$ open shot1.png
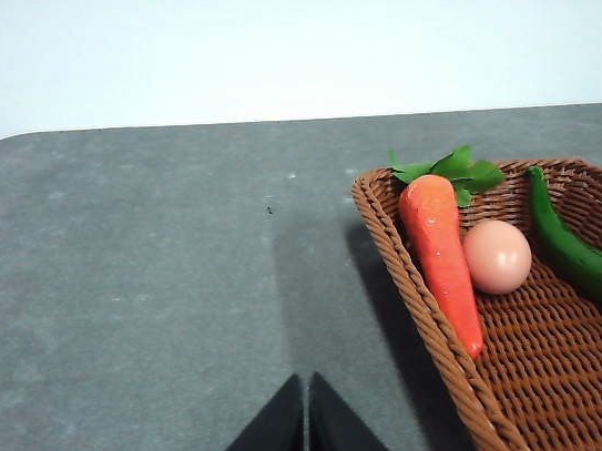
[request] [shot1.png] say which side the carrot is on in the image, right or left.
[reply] right
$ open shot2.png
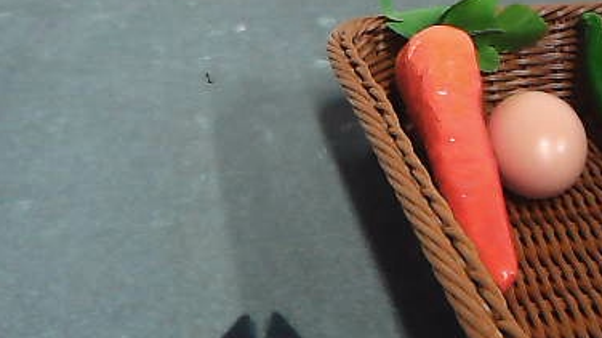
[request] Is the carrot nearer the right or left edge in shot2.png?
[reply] right
